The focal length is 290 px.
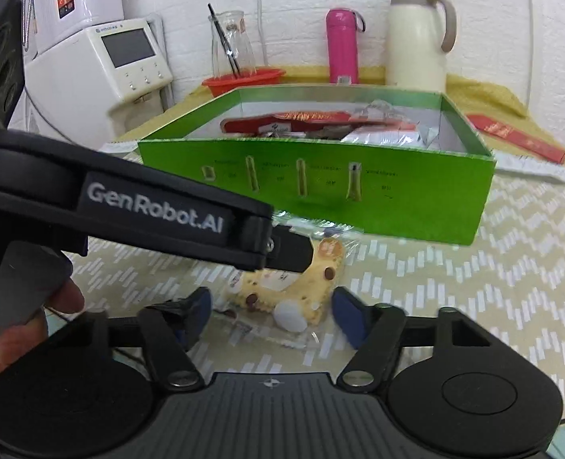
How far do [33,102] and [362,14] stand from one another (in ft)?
3.19

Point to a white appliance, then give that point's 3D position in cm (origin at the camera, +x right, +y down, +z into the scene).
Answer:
(110,67), at (-39.2, -37.0, 53.0)

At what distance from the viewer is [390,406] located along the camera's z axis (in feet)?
0.16

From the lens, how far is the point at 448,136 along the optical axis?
0.898ft

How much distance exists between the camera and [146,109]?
0.70 metres

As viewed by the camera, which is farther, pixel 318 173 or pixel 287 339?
pixel 318 173

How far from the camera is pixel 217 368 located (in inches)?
5.47

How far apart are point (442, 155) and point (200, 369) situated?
18.2 centimetres

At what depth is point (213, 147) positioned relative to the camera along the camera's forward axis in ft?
0.69

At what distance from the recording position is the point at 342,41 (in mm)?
514

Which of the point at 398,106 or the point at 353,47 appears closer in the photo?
the point at 398,106

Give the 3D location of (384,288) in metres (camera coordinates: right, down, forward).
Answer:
(0.062, 0.036, 0.171)

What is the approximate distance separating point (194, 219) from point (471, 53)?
729 millimetres

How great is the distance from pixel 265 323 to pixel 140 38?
0.80 metres

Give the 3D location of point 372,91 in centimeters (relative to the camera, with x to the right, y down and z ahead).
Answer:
(11.3, -16.9, 33.1)

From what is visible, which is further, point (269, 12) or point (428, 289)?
point (269, 12)

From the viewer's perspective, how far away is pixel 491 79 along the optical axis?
505mm

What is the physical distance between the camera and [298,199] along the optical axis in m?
0.21
